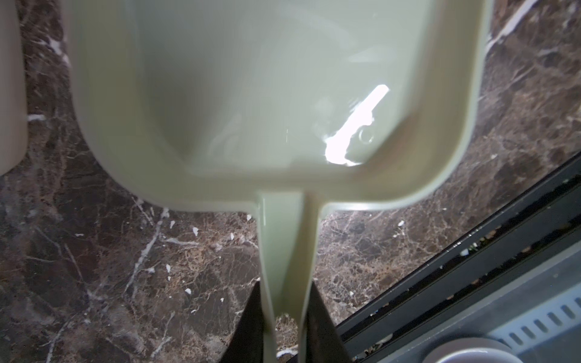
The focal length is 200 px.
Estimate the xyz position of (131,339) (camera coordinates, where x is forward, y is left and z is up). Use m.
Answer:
(0.245, 0.184, -0.185)

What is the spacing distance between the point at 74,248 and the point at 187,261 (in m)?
0.12

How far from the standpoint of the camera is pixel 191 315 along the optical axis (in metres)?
0.22

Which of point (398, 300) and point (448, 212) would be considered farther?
point (398, 300)

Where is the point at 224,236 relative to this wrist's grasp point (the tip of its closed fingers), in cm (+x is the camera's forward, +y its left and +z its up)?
(9.6, 5.6, -0.2)

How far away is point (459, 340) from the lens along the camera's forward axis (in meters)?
0.19

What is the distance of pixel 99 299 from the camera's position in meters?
0.23

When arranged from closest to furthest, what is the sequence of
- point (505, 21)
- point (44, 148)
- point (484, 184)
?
point (505, 21)
point (484, 184)
point (44, 148)

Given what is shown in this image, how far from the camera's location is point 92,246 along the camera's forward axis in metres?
0.21

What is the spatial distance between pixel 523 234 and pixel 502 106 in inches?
3.88

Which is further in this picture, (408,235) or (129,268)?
(129,268)

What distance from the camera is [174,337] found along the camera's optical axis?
23.5 cm

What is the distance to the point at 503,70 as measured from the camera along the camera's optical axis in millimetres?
133

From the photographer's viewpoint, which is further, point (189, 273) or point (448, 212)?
point (189, 273)

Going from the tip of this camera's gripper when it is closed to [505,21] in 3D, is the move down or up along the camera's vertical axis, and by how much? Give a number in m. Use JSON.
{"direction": "up", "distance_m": 0.140}

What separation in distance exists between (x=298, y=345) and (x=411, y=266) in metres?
0.16

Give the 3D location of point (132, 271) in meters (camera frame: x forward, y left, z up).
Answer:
(0.215, 0.161, -0.095)

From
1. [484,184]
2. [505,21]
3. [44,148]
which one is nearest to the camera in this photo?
[505,21]

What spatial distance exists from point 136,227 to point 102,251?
5.4cm

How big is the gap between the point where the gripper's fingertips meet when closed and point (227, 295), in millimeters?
145

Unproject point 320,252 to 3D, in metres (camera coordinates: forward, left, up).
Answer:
(0.184, -0.032, -0.065)

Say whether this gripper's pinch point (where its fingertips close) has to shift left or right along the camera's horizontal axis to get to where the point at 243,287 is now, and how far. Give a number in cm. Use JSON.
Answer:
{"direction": "left", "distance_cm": 4.0}

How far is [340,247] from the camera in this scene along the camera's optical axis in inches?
7.12

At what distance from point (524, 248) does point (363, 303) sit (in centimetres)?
13.6

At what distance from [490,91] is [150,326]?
1.238ft

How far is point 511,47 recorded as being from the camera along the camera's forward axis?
12.9 centimetres

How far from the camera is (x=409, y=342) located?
0.656 ft
